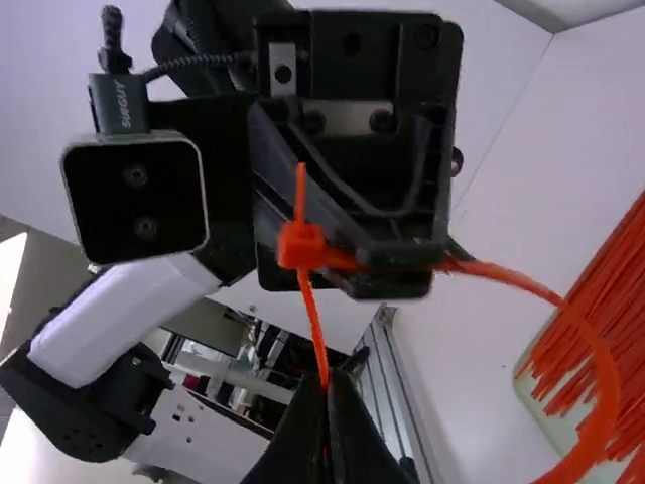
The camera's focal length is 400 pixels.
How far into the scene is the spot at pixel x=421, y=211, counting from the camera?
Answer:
It's about 8.2 centimetres away.
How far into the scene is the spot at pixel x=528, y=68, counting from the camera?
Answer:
It's about 73.4 centimetres away.
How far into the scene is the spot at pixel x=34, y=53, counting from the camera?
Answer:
It's about 71.9 centimetres away.
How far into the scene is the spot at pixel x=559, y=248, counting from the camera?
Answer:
It's about 49.2 centimetres away.
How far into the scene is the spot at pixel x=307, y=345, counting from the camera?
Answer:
It's about 193.3 centimetres away.
